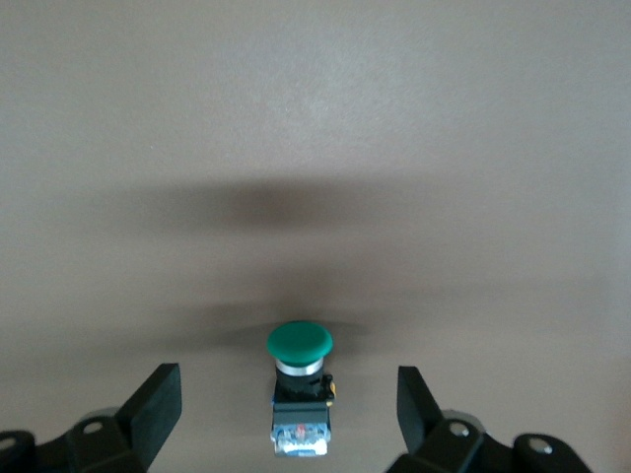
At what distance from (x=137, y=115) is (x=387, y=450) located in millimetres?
272

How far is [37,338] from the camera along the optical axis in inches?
9.54

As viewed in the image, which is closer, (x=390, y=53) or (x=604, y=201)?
(x=390, y=53)

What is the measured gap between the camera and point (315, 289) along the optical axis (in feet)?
0.784

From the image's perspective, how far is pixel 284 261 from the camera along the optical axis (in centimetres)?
23.4

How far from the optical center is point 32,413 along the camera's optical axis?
0.255 metres

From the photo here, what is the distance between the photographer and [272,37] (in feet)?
0.673

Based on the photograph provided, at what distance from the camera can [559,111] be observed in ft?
0.712

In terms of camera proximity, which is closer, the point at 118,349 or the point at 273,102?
the point at 273,102

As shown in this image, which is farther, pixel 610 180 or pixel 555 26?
pixel 610 180

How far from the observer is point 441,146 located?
22.0 centimetres

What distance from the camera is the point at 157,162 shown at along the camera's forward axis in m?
0.219

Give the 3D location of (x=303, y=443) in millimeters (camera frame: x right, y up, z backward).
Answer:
(-9, -126, -231)

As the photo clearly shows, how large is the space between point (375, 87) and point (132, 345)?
0.218 m

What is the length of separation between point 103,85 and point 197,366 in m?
0.178

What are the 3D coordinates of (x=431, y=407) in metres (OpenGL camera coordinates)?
(0.035, -0.053, -0.118)

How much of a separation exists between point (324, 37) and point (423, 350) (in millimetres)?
199
